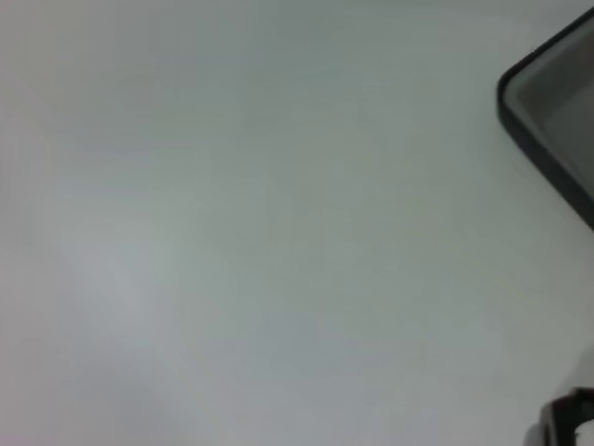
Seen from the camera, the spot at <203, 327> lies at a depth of twenty-four centimetres.
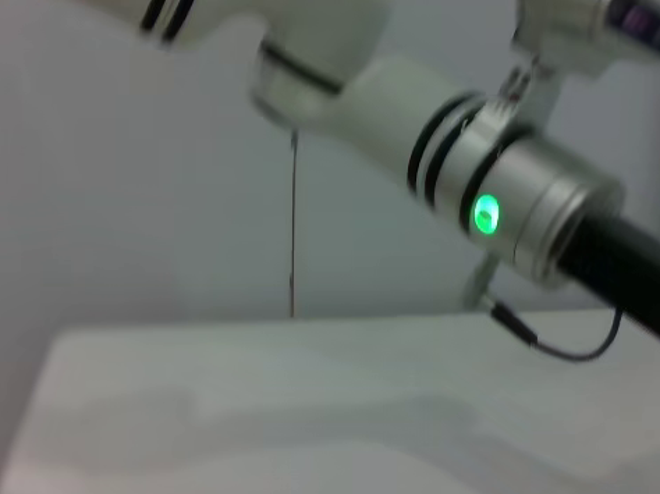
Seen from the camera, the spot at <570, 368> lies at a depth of sixty-four centimetres.
